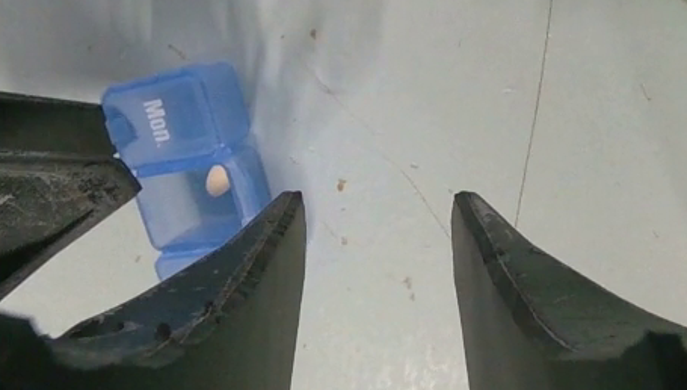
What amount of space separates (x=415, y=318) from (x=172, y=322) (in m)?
0.149

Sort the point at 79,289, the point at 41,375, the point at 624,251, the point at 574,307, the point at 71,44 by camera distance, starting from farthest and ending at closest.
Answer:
the point at 79,289
the point at 71,44
the point at 624,251
the point at 574,307
the point at 41,375

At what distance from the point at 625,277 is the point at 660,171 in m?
0.034

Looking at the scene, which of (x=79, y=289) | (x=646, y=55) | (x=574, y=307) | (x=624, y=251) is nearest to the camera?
(x=574, y=307)

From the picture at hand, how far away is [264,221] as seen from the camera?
124 millimetres

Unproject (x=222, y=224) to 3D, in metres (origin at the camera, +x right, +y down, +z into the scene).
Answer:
(-0.039, 0.009, 0.215)

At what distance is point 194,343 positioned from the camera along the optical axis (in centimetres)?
6.9

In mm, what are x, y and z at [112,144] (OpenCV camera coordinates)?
(-76, -17, 218)

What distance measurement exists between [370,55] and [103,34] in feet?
0.325

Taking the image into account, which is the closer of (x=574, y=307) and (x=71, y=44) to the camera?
(x=574, y=307)

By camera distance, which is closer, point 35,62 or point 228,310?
point 228,310

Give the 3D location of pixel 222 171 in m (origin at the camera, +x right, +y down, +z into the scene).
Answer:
(-0.041, -0.008, 0.224)

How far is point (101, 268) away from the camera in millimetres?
265

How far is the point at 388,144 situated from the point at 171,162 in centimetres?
6.8

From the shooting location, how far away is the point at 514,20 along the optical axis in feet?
0.573

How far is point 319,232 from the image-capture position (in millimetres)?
222

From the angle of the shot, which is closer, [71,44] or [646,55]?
[646,55]

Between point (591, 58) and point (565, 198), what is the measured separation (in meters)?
0.042

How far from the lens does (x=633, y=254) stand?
18.5 cm

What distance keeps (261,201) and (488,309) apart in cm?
13.3

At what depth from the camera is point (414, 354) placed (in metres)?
0.225

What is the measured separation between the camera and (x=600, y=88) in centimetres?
17.2

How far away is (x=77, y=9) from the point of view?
22.7 centimetres
